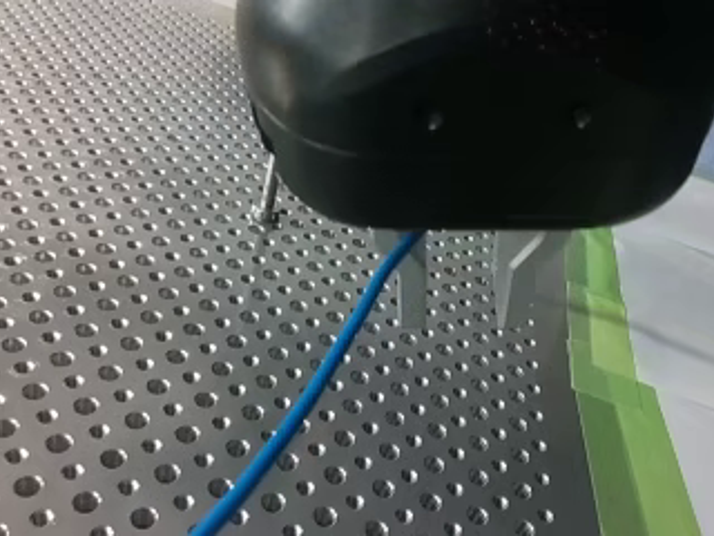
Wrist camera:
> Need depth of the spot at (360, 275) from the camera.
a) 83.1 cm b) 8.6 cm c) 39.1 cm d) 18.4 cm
c) 39.1 cm
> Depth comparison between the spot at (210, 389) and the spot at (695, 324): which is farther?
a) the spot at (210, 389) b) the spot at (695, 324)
b) the spot at (695, 324)
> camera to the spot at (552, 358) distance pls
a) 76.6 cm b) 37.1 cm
b) 37.1 cm
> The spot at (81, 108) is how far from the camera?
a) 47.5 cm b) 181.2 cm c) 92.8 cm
a) 47.5 cm
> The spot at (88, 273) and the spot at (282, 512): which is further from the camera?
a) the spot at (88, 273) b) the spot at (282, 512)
a) the spot at (88, 273)
